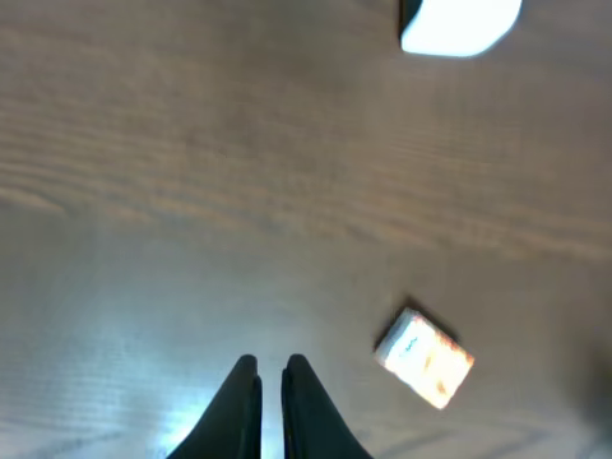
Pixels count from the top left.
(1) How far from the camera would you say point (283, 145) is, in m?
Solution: 0.367
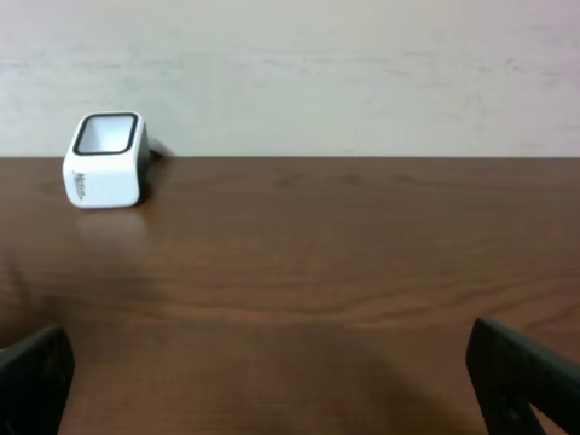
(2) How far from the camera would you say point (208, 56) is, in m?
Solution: 0.533
